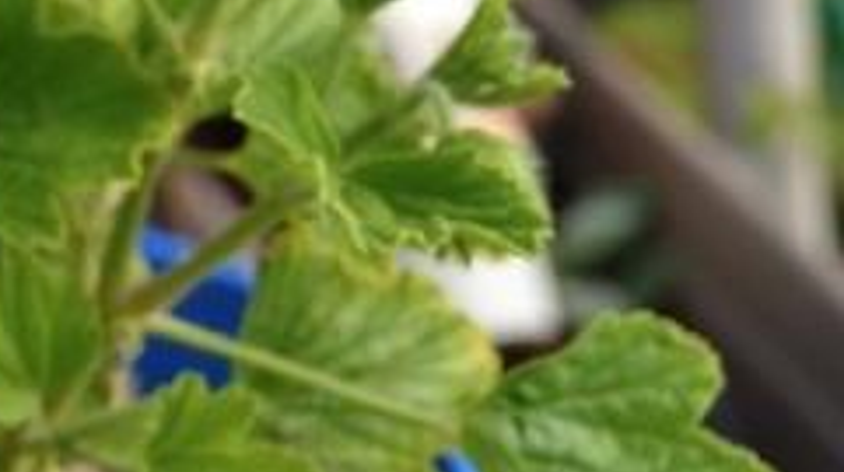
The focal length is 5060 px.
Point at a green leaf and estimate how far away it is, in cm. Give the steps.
Pixel: (397, 176)
Edge pixels: (236, 106), (544, 236)
Apparent span = √((544 - 236)² + (236 - 106)²) = 334 px
Real span ≈ 6.6 cm
Depth = focal length · real span / apparent span = 5060 · 6.6 / 334 = 100.0 cm
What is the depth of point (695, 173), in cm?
162.4
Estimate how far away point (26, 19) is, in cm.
103.3
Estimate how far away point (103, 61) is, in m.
1.029
